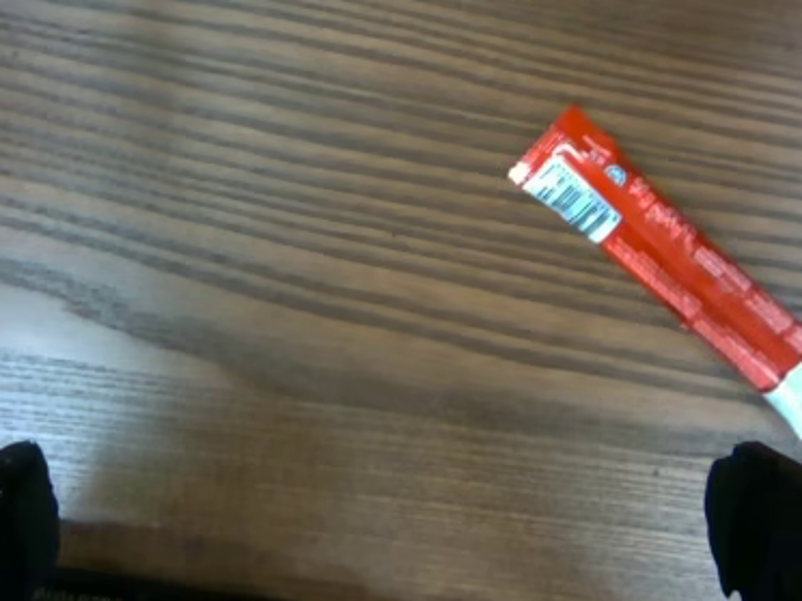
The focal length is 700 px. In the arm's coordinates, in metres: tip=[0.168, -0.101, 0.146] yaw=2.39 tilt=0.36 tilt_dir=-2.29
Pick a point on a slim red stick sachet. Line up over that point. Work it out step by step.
Slim red stick sachet: pixel (572, 171)
Spot straight below the gripper: (395, 283)
Gap right in the image ≈ 0.061 m
Gap up in the image ≈ 0.042 m
Image right, in the arm's axes = (cos(yaw), sin(yaw)) = (cos(2.39), sin(2.39)) = (-0.731, 0.683)
Image up, in the arm's axes = (-sin(yaw), cos(yaw)) = (-0.683, -0.731)
Move = gap right × image right + gap up × image up = 0.061 × (-0.731, 0.683) + 0.042 × (-0.683, -0.731) = (-0.073, 0.011) m
New position = tip + move = (0.168, -0.101) + (-0.073, 0.011) = (0.095, -0.090) m
Distance to move = √((-0.073)² + 0.011²) = 0.074 m
Lined up to begin with (within 0.02 m)? 0.074 ≥ 0.02, so no
